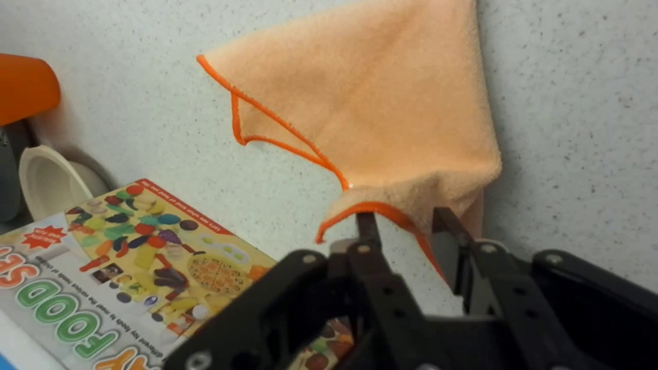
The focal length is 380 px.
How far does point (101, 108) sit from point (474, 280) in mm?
390

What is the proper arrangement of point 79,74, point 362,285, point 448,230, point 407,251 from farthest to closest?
1. point 79,74
2. point 407,251
3. point 448,230
4. point 362,285

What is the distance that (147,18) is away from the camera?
304mm

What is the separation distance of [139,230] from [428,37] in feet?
0.898

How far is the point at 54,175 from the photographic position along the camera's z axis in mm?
445

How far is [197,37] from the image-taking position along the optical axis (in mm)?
288

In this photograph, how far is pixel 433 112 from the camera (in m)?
0.209

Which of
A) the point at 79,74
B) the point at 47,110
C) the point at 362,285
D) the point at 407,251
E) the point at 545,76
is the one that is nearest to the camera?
the point at 362,285

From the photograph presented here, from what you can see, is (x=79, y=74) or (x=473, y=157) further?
(x=79, y=74)

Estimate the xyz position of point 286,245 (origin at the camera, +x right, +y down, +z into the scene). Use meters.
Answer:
(-0.038, 0.051, 0.323)

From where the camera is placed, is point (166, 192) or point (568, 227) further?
point (166, 192)

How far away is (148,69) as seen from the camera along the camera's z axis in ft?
1.066

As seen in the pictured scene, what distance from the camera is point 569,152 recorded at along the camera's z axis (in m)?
0.200

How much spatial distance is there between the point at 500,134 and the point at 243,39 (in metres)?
0.167

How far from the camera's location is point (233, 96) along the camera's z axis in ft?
0.867

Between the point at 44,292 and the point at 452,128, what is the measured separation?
0.283 m

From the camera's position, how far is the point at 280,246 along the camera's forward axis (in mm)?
327

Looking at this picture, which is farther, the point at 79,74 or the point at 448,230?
the point at 79,74

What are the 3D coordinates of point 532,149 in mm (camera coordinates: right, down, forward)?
(111, -20, 208)

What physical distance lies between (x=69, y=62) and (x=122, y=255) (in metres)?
0.213

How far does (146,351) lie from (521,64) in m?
0.274

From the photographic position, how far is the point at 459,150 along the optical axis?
20.9 cm

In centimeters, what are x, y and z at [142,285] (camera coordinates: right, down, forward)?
(-13.8, 7.3, 27.6)
